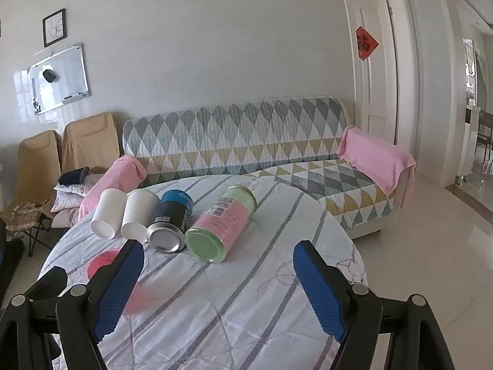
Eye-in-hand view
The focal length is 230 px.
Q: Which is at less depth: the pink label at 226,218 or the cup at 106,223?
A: The pink label.
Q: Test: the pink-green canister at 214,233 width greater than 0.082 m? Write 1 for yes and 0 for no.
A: 0
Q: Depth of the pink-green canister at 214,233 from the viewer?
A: ~0.299 m.
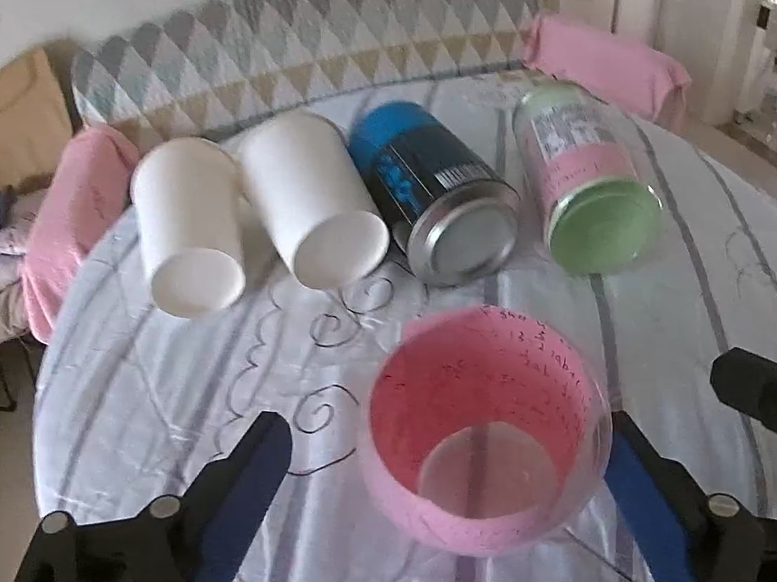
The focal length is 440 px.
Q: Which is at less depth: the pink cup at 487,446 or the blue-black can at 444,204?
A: The pink cup.
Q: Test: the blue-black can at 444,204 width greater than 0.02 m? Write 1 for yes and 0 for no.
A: 1
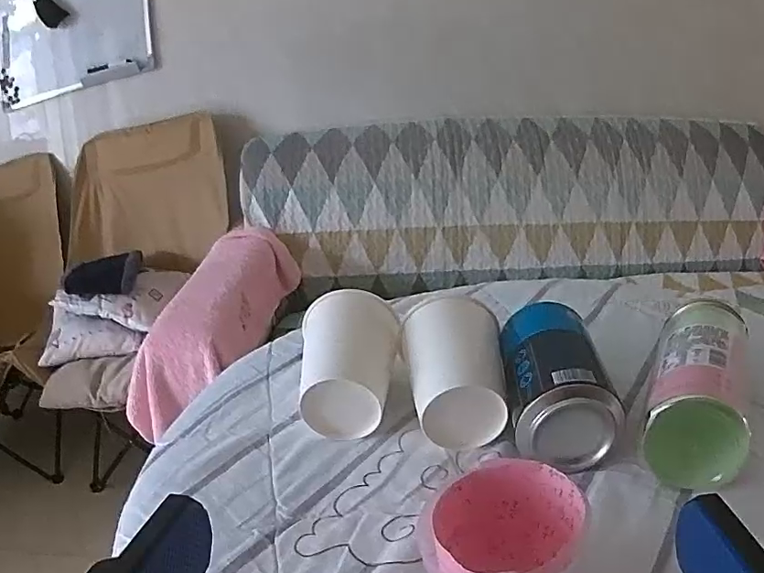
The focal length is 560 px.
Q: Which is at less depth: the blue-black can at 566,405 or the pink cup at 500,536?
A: The pink cup.
